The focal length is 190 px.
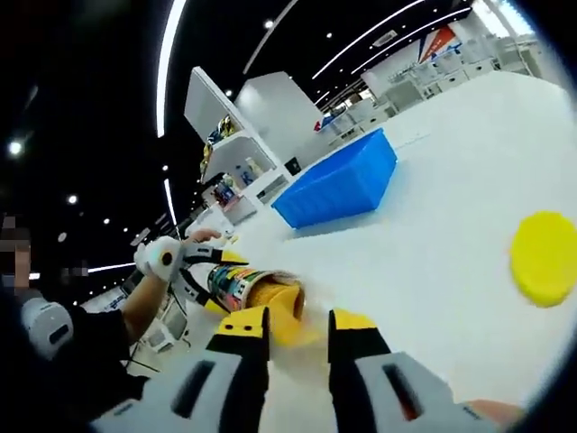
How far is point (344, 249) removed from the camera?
22.6 centimetres

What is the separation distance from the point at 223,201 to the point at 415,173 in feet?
5.17

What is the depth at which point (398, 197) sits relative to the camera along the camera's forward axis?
0.768ft

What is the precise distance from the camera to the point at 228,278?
0.670ft

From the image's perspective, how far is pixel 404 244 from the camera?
0.526 feet

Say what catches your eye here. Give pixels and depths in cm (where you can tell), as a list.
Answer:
- can [236, 281]: 18.0 cm
- yellow lid [543, 259]
- blue box [338, 185]: 25.7 cm

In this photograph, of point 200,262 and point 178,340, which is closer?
point 200,262

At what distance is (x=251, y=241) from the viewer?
61.4 cm

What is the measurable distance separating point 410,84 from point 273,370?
2387 millimetres

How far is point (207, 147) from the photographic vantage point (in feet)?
3.95

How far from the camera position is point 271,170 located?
131.8 centimetres

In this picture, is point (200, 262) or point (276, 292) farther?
point (200, 262)

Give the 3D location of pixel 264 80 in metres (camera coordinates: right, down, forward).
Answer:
(-0.615, -2.504, 2.788)

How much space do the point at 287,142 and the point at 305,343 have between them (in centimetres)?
310.6

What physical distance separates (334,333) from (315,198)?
24.4 cm

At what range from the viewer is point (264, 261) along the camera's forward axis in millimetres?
382

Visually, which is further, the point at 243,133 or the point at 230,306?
the point at 243,133

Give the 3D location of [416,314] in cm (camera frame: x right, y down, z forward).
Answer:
(7.8, 6.4, 9.7)
